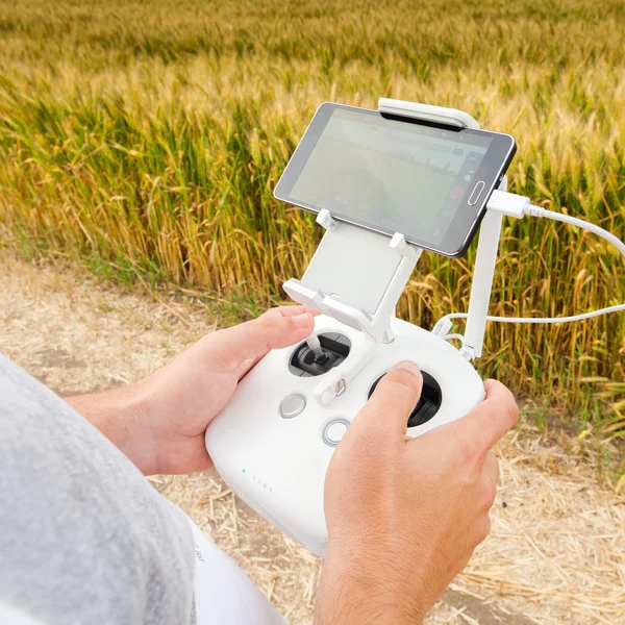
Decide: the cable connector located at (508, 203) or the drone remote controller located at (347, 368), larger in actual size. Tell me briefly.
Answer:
The drone remote controller.
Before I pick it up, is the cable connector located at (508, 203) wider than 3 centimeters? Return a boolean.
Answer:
false
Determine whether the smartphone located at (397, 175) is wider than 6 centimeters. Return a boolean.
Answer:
true
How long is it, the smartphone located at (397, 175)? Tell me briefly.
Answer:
14.3 centimeters or so.
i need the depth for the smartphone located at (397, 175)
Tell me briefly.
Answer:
Estimated at 60.0 centimeters.
